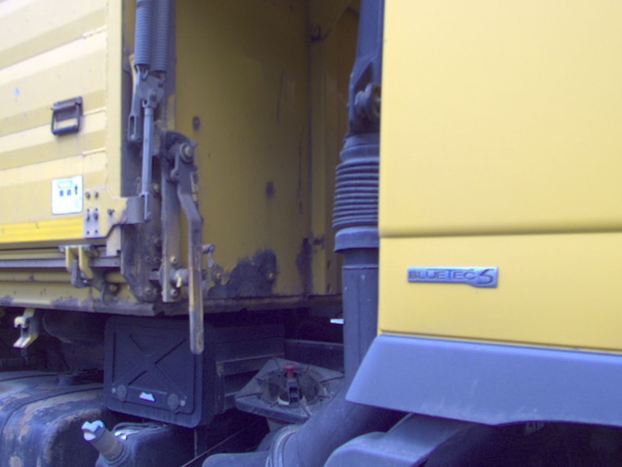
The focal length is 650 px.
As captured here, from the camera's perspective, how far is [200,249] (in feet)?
5.05

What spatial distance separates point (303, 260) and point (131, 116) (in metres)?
0.78

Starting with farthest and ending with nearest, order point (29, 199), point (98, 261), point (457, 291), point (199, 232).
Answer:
point (457, 291), point (29, 199), point (98, 261), point (199, 232)

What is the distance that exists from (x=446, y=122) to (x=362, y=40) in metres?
0.24

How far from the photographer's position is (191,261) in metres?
1.62

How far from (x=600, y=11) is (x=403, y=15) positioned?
33 cm

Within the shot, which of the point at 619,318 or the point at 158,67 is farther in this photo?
the point at 619,318

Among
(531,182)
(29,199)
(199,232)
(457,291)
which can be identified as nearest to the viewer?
(531,182)

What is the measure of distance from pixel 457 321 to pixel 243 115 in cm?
140

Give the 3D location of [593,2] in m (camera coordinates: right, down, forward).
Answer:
(0.47, -0.38, 1.19)

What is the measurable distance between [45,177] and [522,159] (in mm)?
1375

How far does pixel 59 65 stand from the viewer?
159 cm

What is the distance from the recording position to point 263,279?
1.97 meters

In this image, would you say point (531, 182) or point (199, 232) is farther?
point (199, 232)

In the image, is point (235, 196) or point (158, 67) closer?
point (158, 67)

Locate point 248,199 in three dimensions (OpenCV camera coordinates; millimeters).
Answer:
(-188, -97, 1934)

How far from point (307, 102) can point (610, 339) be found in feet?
6.34

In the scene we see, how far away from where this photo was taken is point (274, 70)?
2.12m

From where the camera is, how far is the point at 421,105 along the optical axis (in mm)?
2912

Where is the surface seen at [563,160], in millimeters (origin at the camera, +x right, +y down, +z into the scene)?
(448, -124, 1242)

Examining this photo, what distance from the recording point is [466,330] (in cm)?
280

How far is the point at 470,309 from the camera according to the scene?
281cm

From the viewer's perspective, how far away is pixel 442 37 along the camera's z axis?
1.42 meters
